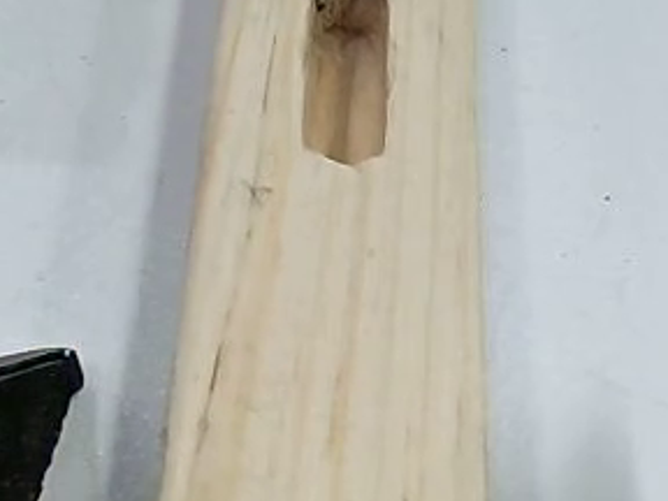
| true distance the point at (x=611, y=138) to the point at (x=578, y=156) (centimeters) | 1 |
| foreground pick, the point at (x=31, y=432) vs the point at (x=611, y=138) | point at (x=31, y=432) |
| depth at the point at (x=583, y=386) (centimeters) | 12 |
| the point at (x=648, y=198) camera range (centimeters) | 14 |
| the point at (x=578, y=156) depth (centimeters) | 15 |
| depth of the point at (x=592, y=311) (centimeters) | 13 |
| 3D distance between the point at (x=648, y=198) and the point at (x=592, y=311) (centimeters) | 3 |
